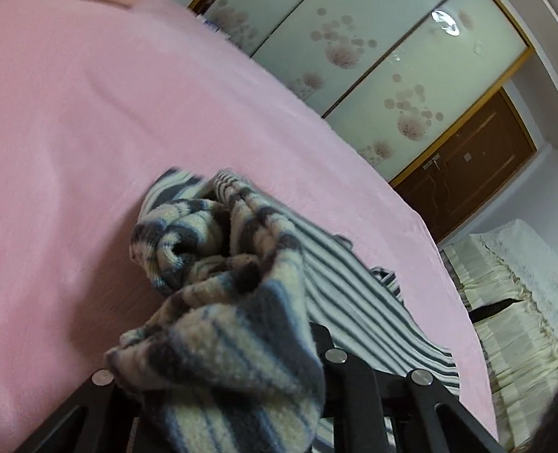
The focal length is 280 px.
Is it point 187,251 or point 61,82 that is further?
point 61,82

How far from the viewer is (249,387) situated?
0.06m

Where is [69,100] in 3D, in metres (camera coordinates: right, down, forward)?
(-0.176, -0.110, 0.175)

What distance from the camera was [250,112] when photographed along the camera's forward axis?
0.50 m

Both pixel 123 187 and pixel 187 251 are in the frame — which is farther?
pixel 123 187

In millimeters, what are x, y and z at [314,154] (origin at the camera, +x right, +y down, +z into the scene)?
(79, -158, 608)

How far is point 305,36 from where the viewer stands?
1.67 m

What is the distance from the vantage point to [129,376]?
2.26 inches

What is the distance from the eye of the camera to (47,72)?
6.63 inches

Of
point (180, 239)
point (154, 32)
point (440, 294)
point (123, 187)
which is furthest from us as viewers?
point (440, 294)

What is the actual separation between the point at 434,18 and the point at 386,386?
7.568ft

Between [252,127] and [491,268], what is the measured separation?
1660mm

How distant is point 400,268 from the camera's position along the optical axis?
510mm

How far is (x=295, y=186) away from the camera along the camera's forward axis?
38.4 centimetres

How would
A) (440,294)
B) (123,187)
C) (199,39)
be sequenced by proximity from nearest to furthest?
(123,187) < (440,294) < (199,39)

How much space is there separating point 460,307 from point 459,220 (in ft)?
7.80

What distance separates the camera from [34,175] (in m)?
0.12

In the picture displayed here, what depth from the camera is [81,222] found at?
4.87 inches

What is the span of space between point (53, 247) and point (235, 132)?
0.31 meters

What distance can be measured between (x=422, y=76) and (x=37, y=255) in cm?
219.6

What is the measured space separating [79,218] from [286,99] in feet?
3.28

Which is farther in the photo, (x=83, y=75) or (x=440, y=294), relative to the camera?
(x=440, y=294)

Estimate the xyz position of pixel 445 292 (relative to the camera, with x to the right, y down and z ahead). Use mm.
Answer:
(487, 189, 703)
